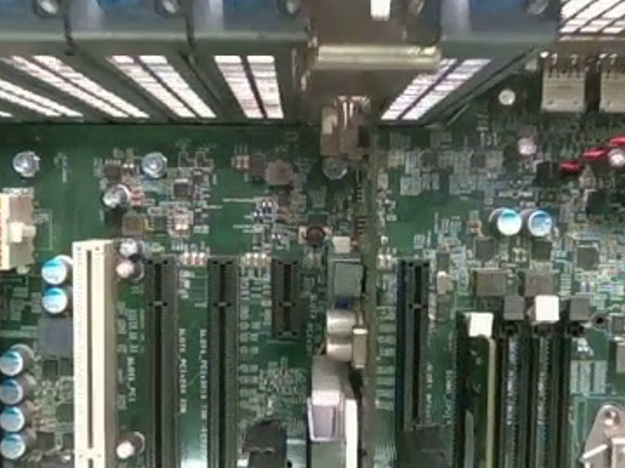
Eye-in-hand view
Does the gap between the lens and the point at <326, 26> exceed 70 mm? yes
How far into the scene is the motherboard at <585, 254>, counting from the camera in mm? 225 mm
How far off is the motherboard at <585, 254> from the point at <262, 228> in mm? 106 mm
